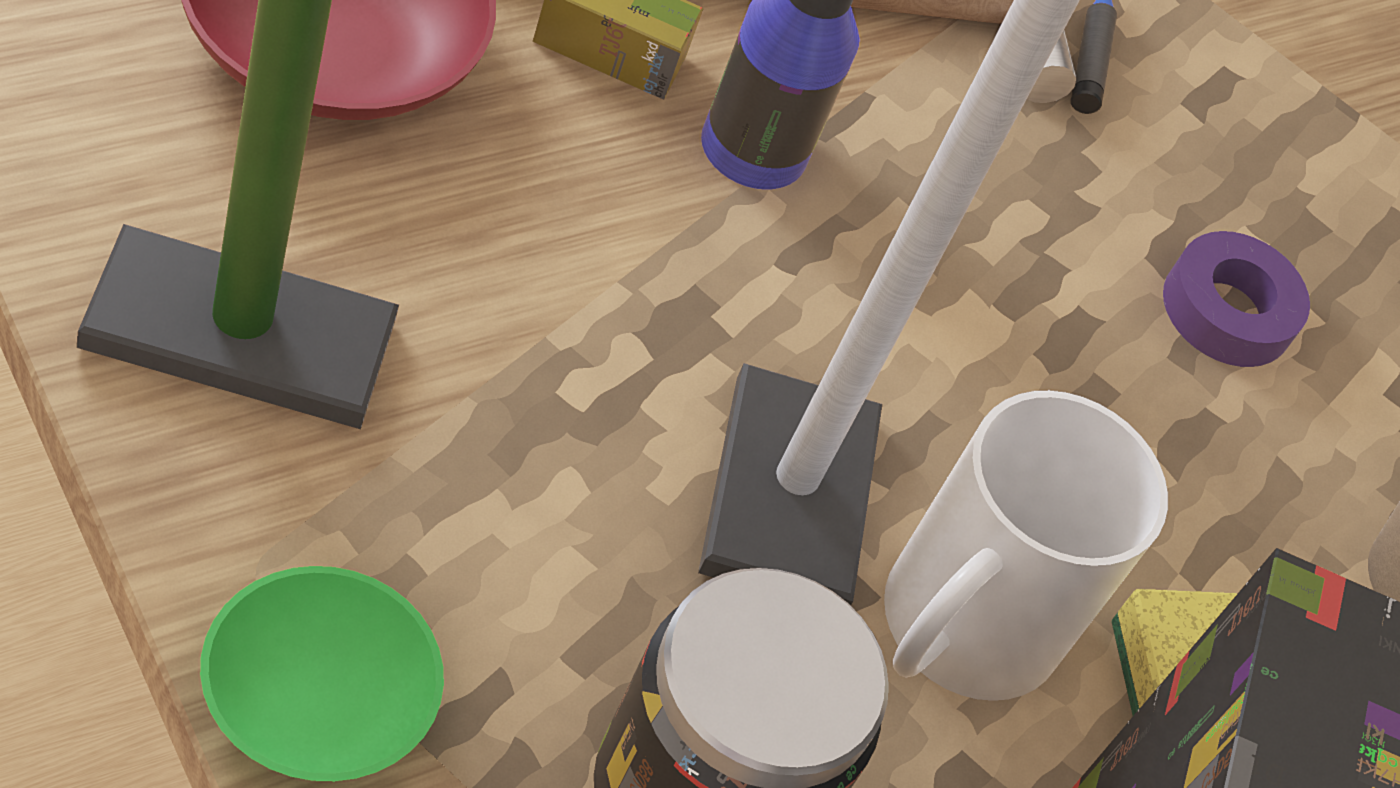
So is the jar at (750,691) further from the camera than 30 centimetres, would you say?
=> yes
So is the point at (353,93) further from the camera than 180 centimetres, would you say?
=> no
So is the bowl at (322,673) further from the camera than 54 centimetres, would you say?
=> yes
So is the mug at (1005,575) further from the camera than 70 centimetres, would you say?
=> yes
